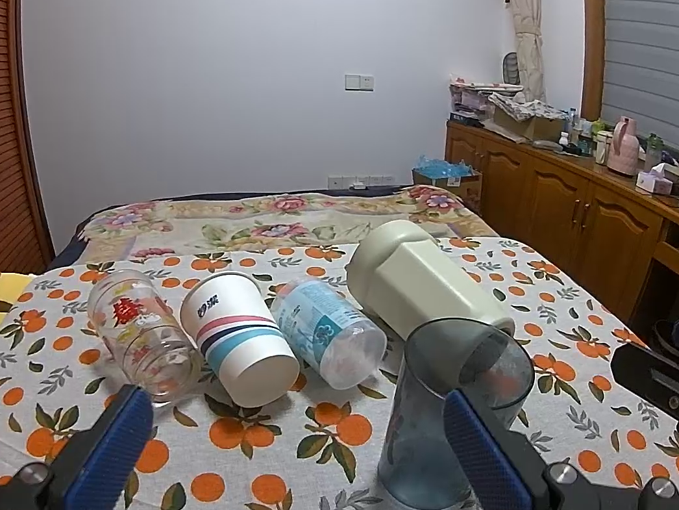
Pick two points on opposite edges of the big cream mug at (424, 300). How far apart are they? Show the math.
Real size ≈ 7.4 cm
Edge pixels: (396, 332), (458, 264)
Size in pixels = sqrt((458 - 396)^2 + (332 - 264)^2) = 92 px
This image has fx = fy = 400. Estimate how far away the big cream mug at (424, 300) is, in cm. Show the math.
Distance from the camera = focal length * real size / size in pixels = 400 * 7.4 / 92 = 32.2 cm
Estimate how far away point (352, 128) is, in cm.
220.4
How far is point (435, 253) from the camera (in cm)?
31.6
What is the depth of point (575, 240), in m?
1.368
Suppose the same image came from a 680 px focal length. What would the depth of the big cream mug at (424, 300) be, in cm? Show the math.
Distance from the camera = focal length * real size / size in pixels = 680 * 7.4 / 92 = 54.7 cm
